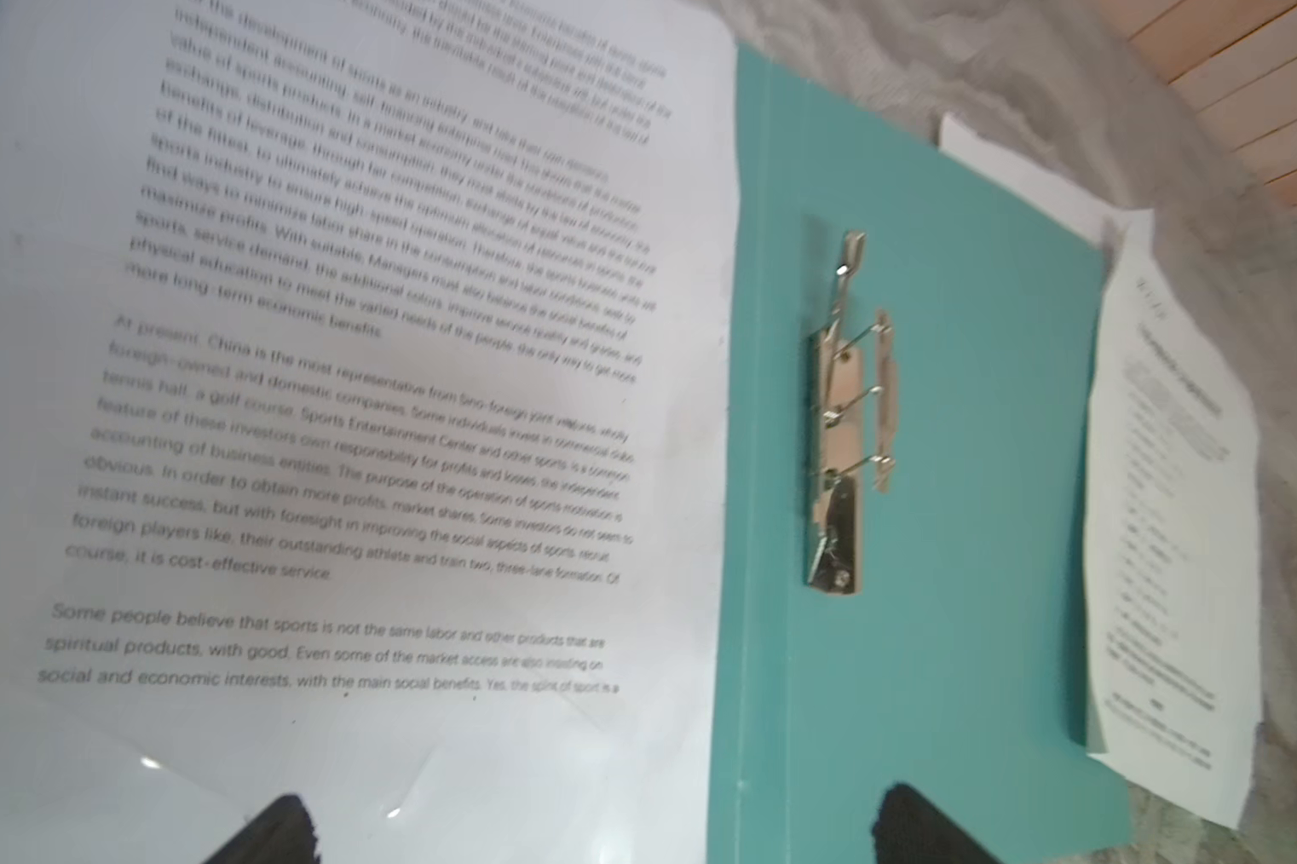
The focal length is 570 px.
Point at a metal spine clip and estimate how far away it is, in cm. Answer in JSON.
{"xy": [839, 456], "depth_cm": 22.5}
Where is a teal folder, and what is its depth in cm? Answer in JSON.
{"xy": [919, 680], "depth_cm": 24.2}
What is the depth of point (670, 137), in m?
0.213
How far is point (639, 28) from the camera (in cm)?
21.2
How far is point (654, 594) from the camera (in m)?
0.192
